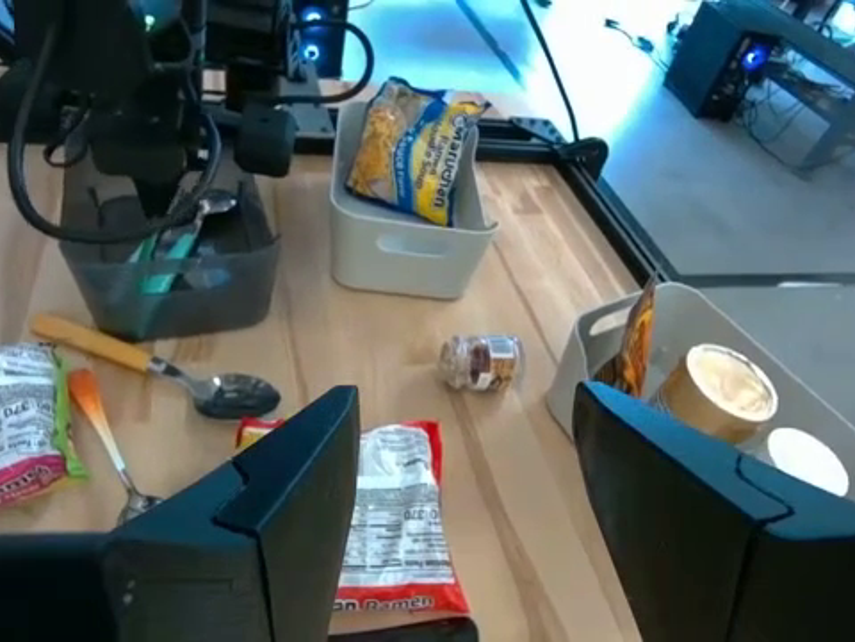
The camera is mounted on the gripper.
Prompt: If you push the wooden handle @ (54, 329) sideways from its right side, as seen from the camera, does it move toward the gripper or away from the gripper? Return JSON.
Response: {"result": "away from the gripper"}

Prompt: If the wooden handle slid into the red-topped food packet @ (398, 573), which way would the red-topped food packet @ (398, 573) get knocked from the camera's view, right or left? Return JSON.
Response: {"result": "right"}

